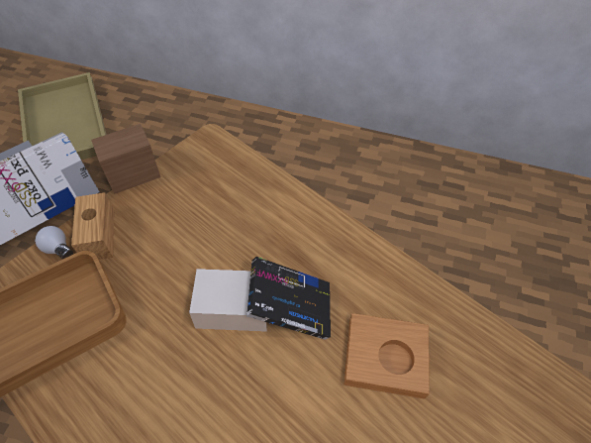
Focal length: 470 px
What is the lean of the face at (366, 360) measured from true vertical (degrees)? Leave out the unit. 90
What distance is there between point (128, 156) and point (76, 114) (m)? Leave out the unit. 0.176
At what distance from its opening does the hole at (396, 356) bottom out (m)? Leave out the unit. 0.011
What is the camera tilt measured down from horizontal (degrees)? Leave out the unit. 55
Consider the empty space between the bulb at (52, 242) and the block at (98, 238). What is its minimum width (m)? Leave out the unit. 0.006
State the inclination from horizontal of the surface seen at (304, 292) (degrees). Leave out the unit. 33
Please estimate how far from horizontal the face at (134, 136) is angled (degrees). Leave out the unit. 0
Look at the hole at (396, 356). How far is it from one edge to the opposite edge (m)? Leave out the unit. 0.033
